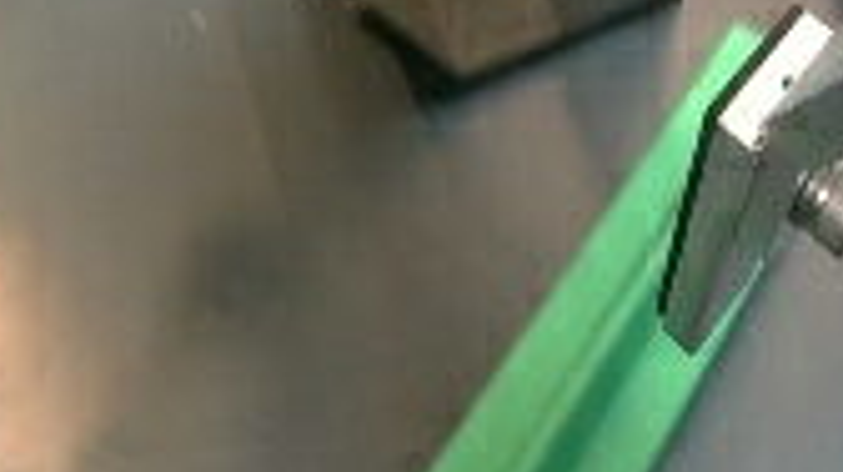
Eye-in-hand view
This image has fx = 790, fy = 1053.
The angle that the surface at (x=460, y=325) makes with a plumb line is 90 degrees.
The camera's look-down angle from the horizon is 54 degrees.
